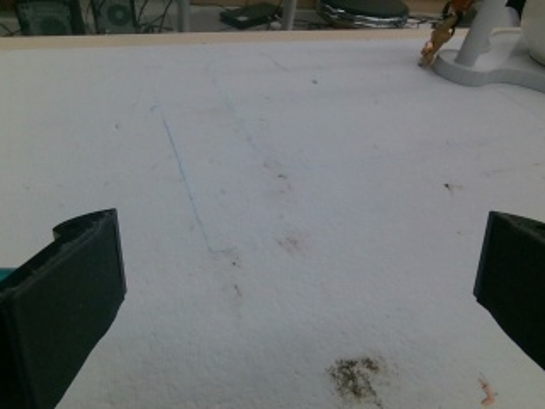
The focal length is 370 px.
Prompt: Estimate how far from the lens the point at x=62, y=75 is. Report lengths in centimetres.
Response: 29.7

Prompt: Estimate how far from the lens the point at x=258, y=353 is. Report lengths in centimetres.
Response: 15.7

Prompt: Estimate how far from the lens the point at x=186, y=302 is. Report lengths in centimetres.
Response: 16.9

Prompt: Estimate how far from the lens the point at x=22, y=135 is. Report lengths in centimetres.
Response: 23.7

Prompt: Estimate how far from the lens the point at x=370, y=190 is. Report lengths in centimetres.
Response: 24.3

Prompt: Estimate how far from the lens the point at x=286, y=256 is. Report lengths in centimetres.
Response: 19.6

